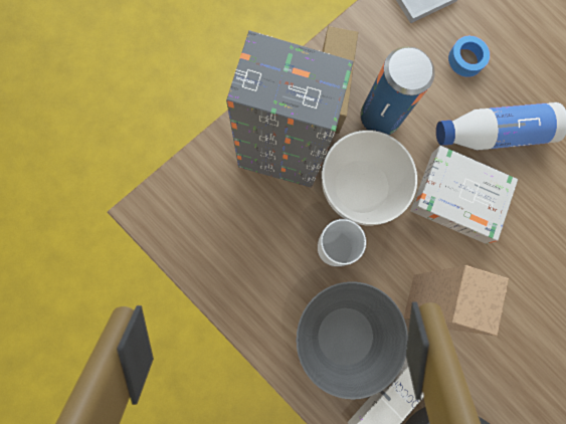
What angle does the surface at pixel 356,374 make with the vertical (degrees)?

30

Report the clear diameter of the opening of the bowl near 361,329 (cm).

11.6

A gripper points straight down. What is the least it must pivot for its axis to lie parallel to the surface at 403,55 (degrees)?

89

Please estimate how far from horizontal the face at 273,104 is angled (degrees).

0

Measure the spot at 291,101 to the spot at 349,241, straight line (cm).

23.1

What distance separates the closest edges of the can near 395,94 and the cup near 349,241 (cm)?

12.7

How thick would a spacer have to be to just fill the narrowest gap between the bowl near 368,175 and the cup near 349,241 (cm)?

0.5

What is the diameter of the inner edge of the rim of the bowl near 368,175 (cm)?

10.4

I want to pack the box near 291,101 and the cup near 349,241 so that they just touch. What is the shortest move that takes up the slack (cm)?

5.5

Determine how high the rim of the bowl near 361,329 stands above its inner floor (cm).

4.7

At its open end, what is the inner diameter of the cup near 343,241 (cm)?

4.5

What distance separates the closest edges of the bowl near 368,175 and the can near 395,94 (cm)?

1.4

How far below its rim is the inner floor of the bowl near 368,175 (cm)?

4.8

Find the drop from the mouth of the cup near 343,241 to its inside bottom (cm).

6.2

